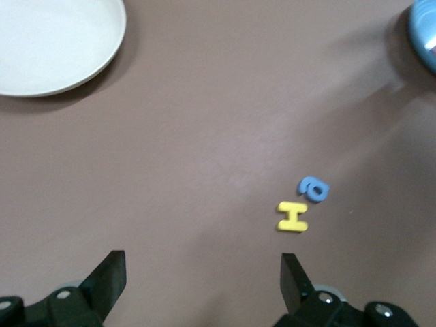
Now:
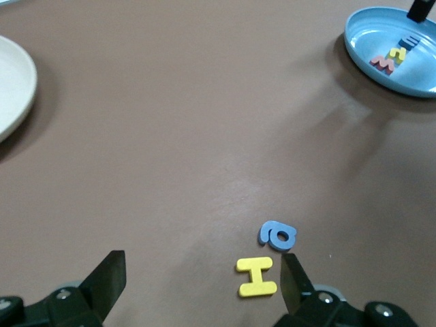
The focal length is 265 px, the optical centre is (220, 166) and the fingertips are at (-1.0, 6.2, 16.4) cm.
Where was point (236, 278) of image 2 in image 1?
[276, 216]
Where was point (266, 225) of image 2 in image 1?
[305, 180]
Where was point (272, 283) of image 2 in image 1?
[304, 223]
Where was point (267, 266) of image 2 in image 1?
[302, 210]
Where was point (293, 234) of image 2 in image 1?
[326, 190]
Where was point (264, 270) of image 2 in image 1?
[299, 213]
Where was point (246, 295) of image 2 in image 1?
[283, 229]
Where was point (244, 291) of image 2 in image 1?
[281, 226]
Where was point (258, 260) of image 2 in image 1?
[296, 205]
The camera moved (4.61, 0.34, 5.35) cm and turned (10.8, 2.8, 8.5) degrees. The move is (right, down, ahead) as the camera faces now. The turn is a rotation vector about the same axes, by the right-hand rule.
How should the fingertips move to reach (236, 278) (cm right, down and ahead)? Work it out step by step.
Match in image 1: (276, 216)
Lens distortion: small
Corrected for the turn = (276, 216) rotated by (-10.8, -2.8, -8.5) degrees = (276, 261)
Parallax in x = 276 - 236 = 40 px
Pixels from centre = 276 - 220 = 56 px
Depth = (focal length * move right - pixels from centre * move ahead) / parallax = (265 * 4.61 - 56 * 5.35) / 40 = (1221.65 - 299.6) / 40 = 922.05 / 40 = 23.1 cm
Right of the camera = (x - centre x) * depth / focal length = (236 - 220) * 23.1 / 265 = 1.4 cm
Down from the camera = (y - centre y) * depth / focal length = (278 - 166) * 23.1 / 265 = 9.8 cm
From the fingertips = (right, down, depth) - fingertips = (1.4, 9.8, 23.1) - (-1.0, 6.2, 16.4) = (2.4, 3.6, 6.7) cm
Between the fingers? no
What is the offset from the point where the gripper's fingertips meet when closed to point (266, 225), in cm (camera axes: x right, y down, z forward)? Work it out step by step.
Match in image 1: (305, 180)
Lens distortion: small
Corrected for the turn = (305, 180) rotated by (-10.8, -2.8, -8.5) degrees = (298, 218)
Parallax in x = 298 - 266 = 32 px
Pixels from centre = 298 - 220 = 78 px
Depth = (focal length * move right - pixels from centre * move ahead) / parallax = (265 * 4.61 - 78 * 5.35) / 32 = (1221.65 - 417.3) / 32 = 804.35 / 32 = 25.1 cm
Right of the camera = (x - centre x) * depth / focal length = (266 - 220) * 25.1 / 265 = 4.4 cm
Down from the camera = (y - centre y) * depth / focal length = (225 - 166) * 25.1 / 265 = 5.6 cm
From the fingertips = (right, down, depth) - fingertips = (4.4, 5.6, 25.1) - (-1.0, 6.2, 16.4) = (5.4, -0.6, 8.7) cm
Between the fingers? no
